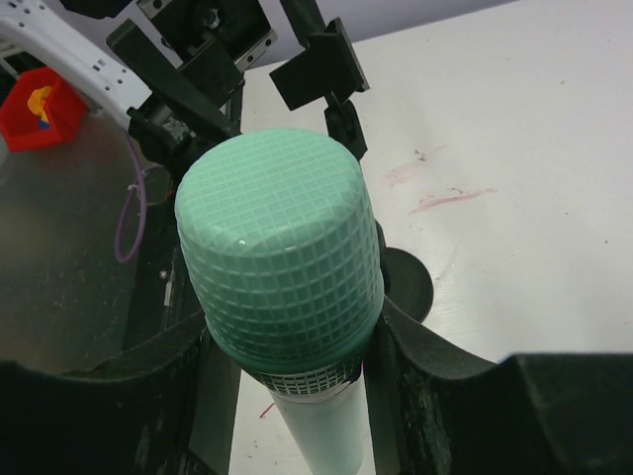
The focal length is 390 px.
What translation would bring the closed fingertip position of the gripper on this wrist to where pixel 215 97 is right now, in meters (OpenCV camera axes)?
(-0.077, -0.133, 0.159)

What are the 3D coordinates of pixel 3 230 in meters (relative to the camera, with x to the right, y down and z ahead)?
(-0.567, -0.017, 0.689)

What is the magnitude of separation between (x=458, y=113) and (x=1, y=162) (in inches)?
35.28

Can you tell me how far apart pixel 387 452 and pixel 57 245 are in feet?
2.314

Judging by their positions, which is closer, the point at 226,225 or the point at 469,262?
the point at 226,225

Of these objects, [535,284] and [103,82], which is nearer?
[535,284]

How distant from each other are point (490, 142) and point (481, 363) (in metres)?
0.529

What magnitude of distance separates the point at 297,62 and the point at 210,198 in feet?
0.526

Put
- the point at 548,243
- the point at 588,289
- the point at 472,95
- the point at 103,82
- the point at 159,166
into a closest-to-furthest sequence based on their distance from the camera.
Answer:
the point at 588,289
the point at 548,243
the point at 103,82
the point at 472,95
the point at 159,166

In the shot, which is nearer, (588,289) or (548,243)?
(588,289)

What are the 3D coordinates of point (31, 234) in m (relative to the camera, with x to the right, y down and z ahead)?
(-0.498, -0.010, 0.664)

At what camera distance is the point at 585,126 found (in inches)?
20.05

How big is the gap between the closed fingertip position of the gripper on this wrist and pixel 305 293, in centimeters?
6.8

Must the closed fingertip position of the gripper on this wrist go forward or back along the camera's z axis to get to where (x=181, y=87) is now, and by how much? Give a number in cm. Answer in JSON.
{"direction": "forward", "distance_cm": 10.8}

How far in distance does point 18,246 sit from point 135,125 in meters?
0.348

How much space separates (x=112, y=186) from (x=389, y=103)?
1.618 feet

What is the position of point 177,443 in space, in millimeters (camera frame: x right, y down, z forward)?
(-27, 39, 73)

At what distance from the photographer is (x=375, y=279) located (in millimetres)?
100

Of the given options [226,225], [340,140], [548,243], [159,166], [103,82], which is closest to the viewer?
[226,225]

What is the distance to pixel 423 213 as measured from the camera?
50.2cm

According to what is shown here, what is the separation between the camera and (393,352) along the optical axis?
0.084 metres

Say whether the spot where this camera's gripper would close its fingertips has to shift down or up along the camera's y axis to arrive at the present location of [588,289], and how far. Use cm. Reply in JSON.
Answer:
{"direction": "down", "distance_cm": 3.3}

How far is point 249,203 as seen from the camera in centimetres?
8.0

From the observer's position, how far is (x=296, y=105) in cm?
23.5

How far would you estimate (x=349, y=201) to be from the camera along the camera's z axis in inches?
3.20

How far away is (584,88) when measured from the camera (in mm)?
541

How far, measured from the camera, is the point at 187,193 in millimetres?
84
